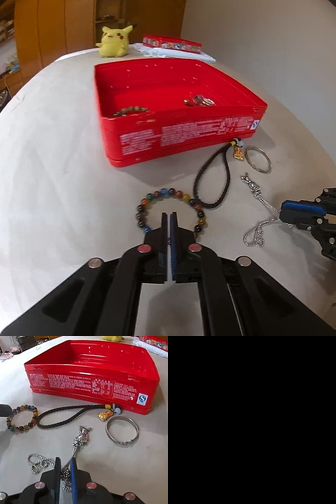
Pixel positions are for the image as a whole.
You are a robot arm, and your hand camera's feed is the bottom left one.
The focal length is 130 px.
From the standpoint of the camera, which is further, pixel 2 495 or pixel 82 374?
pixel 82 374

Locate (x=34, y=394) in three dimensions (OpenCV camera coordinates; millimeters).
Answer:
(-103, -55, 247)

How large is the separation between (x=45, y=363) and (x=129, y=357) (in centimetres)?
24.4

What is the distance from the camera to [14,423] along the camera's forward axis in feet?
0.62

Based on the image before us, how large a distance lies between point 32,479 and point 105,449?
98 mm

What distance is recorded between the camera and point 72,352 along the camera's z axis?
376 mm

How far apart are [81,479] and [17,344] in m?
3.34

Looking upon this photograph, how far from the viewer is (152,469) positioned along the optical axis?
0.13 m

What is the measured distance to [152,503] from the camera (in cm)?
10.3

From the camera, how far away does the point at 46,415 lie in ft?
0.66

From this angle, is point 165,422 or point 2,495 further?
point 165,422

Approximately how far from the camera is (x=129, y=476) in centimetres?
13.0

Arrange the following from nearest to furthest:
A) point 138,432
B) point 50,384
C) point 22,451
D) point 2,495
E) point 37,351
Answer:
point 2,495 → point 22,451 → point 138,432 → point 50,384 → point 37,351

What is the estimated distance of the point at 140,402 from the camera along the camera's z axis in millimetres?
187

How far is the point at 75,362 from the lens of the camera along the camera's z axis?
366 mm

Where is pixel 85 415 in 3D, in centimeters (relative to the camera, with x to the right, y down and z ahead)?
(0.2, -0.7, 19.8)

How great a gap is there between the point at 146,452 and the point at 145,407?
76 mm
